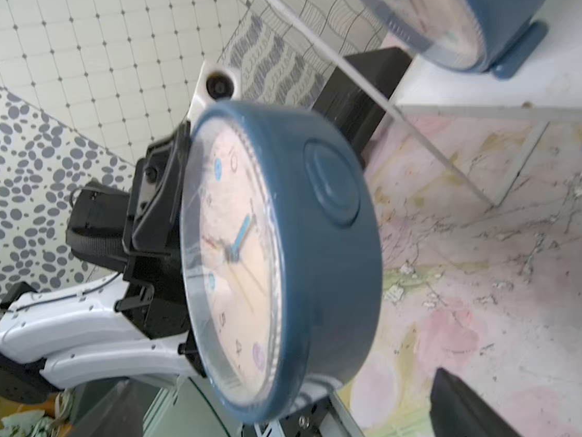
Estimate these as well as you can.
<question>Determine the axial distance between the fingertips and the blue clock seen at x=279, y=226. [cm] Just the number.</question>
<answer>2.4</answer>
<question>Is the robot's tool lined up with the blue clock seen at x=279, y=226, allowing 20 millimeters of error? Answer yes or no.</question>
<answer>no</answer>
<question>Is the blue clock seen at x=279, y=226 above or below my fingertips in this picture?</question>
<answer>above</answer>
